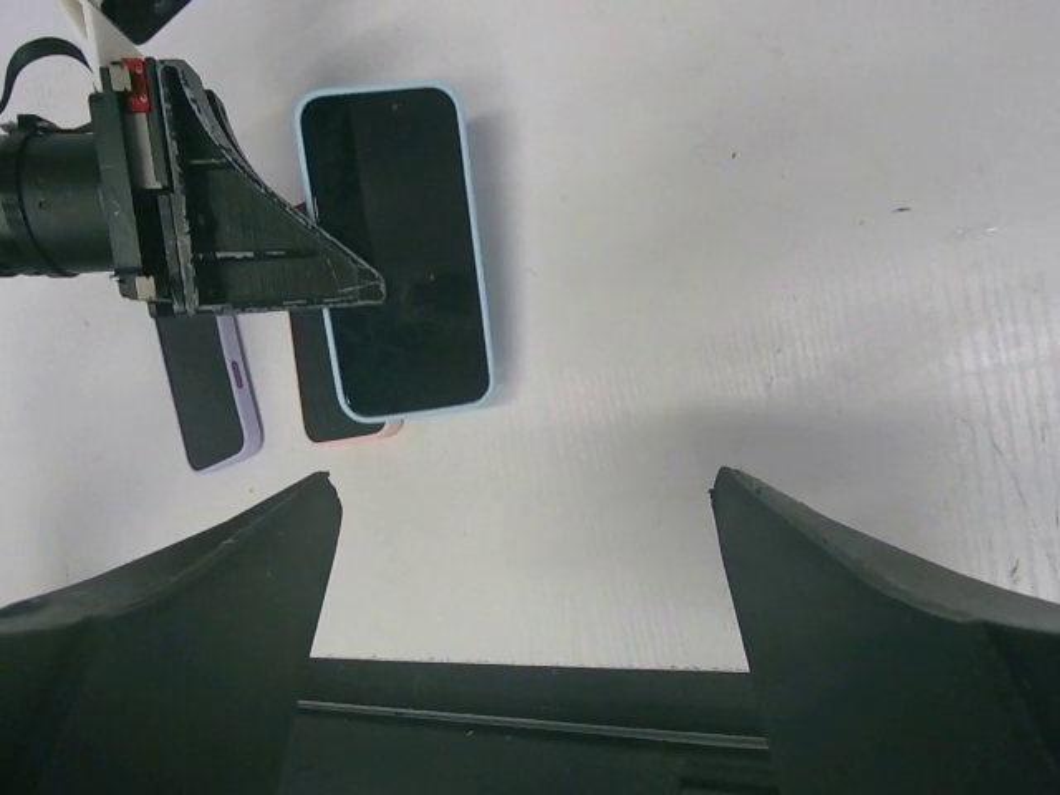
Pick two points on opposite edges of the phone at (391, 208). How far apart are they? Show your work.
Actual size ~ 16.0 cm
Opposite edges: (375, 88), (421, 414)
Apparent size = sqrt((421 - 375)**2 + (414 - 88)**2) = 329 px
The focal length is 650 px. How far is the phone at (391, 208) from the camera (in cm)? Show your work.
Depth = focal length * actual size / apparent size = 650 * 16.0 / 329 = 31.6 cm
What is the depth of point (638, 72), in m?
0.295
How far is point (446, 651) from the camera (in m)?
0.363
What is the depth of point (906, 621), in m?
0.073
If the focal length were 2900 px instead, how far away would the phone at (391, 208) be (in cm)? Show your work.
Depth = focal length * actual size / apparent size = 2900 * 16.0 / 329 = 141.0 cm
